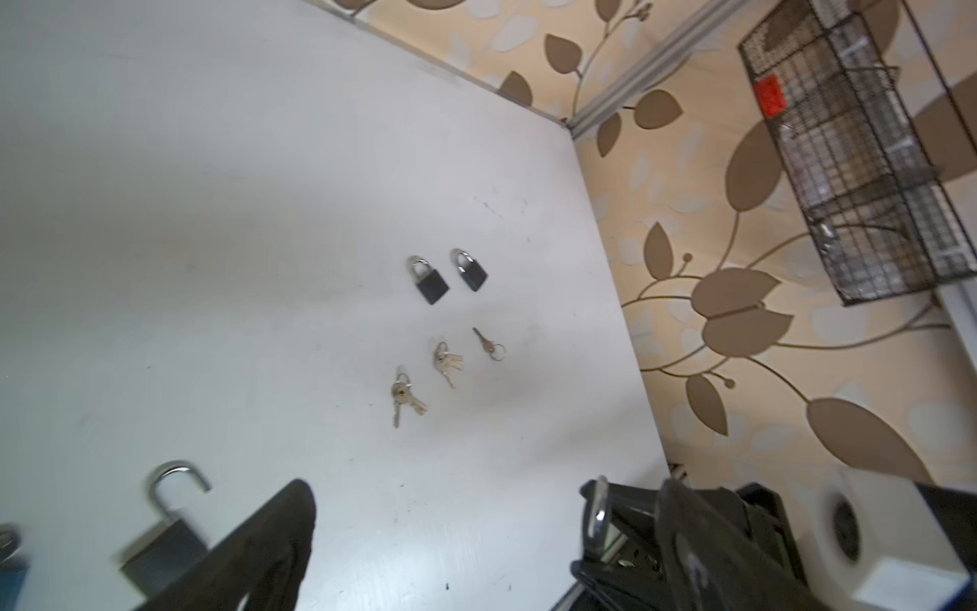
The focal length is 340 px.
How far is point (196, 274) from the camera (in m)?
0.265
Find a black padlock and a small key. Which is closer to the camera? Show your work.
Black padlock: pixel (469, 270), depth: about 44.0 cm
Small key: pixel (446, 359), depth: about 38.8 cm
Depths: 38.8 < 44.0
Answer: small key
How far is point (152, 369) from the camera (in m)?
0.235
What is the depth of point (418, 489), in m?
0.330
